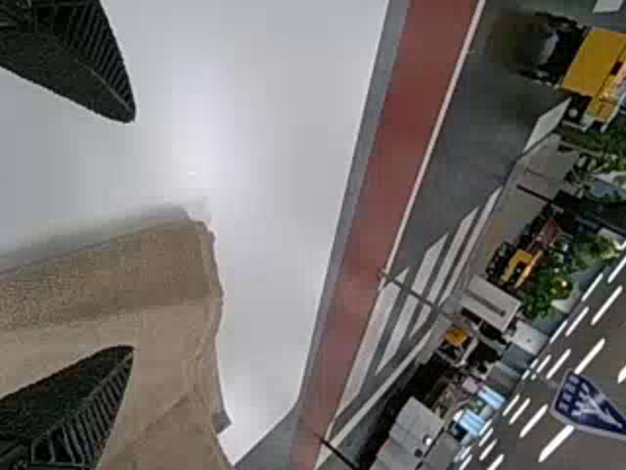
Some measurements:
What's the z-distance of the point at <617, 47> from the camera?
roughly 3624 millimeters
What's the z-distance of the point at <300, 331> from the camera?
roughly 673 millimeters
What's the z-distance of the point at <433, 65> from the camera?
roughly 2557 millimeters
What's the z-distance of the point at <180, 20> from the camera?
roughly 270 millimeters
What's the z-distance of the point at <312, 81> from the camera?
roughly 395 millimeters
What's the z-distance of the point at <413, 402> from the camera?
roughly 7815 millimeters
